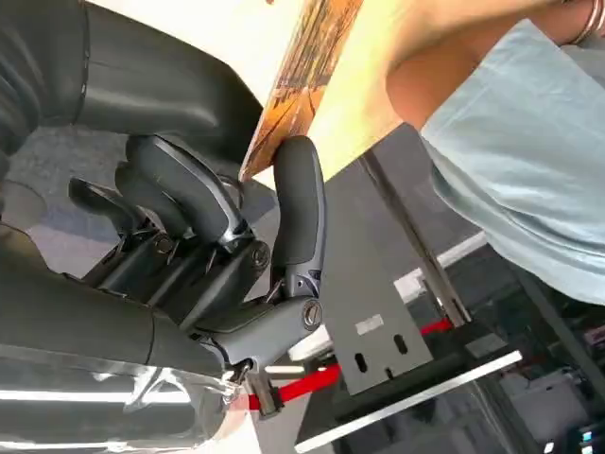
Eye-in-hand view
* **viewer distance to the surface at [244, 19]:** 355mm.
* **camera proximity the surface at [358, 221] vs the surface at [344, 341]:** The surface at [344, 341].
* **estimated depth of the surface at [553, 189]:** 365mm.
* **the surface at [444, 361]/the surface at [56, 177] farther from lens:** The surface at [56, 177].
